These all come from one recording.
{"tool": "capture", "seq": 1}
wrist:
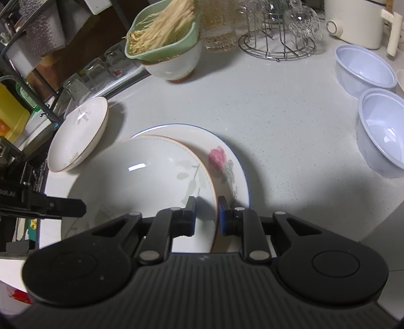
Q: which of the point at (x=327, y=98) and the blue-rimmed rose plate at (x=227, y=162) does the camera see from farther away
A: the point at (x=327, y=98)
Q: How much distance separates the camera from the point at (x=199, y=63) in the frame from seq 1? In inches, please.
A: 13.8 inches
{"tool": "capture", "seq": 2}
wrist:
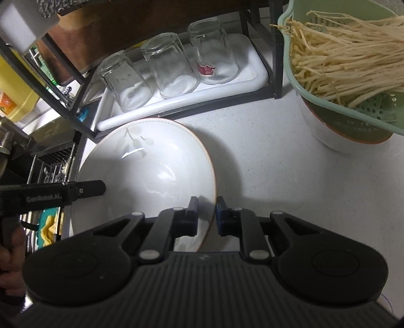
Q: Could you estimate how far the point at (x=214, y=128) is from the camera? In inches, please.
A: 9.0 inches
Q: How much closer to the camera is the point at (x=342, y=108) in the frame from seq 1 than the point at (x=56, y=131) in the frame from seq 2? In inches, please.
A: 5.5 inches
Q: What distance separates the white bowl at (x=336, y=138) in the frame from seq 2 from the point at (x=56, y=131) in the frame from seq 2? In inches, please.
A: 20.2 inches
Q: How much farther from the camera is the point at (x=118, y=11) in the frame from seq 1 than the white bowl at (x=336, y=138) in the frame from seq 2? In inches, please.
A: 4.6 inches
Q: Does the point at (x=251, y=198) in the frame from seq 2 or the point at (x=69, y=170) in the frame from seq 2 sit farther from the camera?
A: the point at (x=69, y=170) in the frame from seq 2
